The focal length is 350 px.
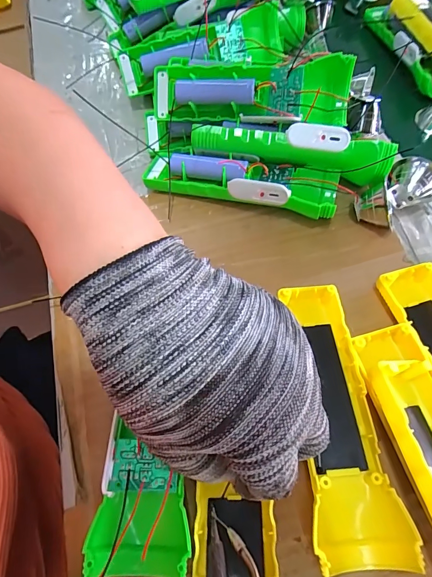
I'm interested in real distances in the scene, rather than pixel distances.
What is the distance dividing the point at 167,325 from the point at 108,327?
2.3cm

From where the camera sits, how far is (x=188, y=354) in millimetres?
129

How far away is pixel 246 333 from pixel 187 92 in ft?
0.77

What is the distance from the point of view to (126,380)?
0.435 ft

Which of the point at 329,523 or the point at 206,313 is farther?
the point at 329,523

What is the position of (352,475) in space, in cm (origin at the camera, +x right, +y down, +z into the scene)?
(7.8, 10.8, 20.2)

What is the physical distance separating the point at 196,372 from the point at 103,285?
0.164 ft

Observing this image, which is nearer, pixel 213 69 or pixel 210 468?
pixel 210 468

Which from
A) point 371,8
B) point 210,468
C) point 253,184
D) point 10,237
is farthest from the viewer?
point 10,237

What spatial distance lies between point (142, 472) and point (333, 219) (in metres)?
0.23

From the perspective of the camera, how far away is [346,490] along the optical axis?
0.653 ft

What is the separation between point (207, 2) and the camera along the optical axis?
1.202 ft

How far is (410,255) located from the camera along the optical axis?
0.936 feet

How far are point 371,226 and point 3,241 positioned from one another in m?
0.55

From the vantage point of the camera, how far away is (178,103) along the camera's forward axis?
0.968ft

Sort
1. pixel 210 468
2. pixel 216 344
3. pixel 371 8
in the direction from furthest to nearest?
1. pixel 371 8
2. pixel 210 468
3. pixel 216 344

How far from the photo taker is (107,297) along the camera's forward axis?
0.14 metres

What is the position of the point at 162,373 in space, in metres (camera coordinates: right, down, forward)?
(-0.020, 0.031, 0.128)

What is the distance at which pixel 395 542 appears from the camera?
0.18 metres

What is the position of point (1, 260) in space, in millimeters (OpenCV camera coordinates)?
(-359, -46, 586)

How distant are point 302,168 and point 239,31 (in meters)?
0.15

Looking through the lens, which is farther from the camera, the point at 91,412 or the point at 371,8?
the point at 371,8

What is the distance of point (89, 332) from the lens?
0.14 m
